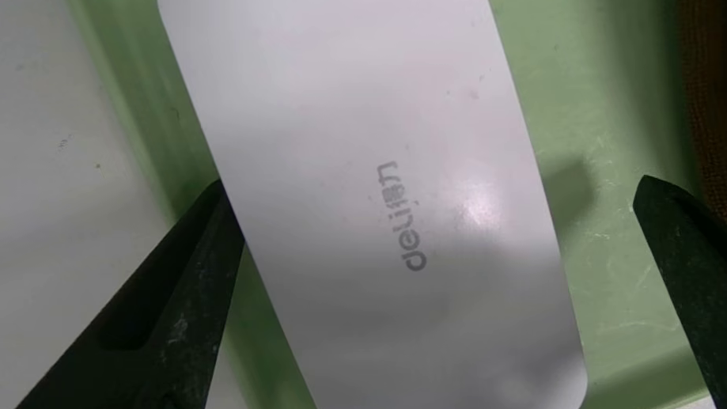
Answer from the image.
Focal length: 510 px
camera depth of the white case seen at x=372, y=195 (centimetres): 9.8
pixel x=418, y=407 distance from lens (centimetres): 11.0
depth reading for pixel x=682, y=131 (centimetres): 13.1
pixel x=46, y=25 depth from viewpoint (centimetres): 11.8
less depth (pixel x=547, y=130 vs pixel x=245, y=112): pixel x=245, y=112
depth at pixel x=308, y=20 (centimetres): 9.4
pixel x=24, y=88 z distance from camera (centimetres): 12.0
